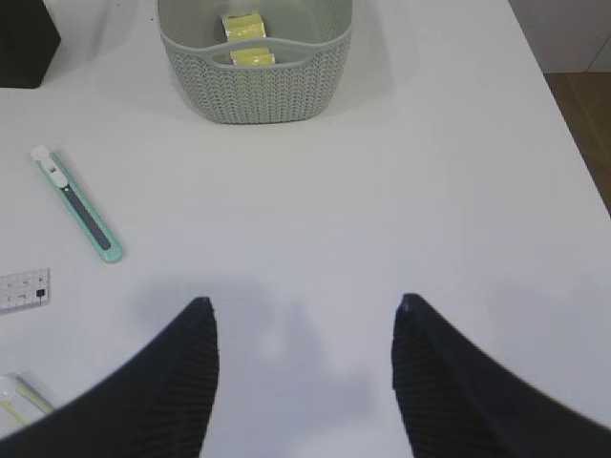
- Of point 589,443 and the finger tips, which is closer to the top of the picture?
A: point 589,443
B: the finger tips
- B
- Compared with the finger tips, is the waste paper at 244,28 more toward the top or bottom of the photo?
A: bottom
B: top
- B
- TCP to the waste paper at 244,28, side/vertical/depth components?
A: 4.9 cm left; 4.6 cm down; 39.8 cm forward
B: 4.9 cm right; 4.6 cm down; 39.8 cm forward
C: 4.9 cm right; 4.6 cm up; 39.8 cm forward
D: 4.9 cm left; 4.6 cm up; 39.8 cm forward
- D
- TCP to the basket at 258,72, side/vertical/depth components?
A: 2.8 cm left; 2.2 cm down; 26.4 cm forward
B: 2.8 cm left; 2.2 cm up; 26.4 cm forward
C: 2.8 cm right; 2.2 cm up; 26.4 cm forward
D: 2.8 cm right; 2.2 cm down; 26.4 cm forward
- B
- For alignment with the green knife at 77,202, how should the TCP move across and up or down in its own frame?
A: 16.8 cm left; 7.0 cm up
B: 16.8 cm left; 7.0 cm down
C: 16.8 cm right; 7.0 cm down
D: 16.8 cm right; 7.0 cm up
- B
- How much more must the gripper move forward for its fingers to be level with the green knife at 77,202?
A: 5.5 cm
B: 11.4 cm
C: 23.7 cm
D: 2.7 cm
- C
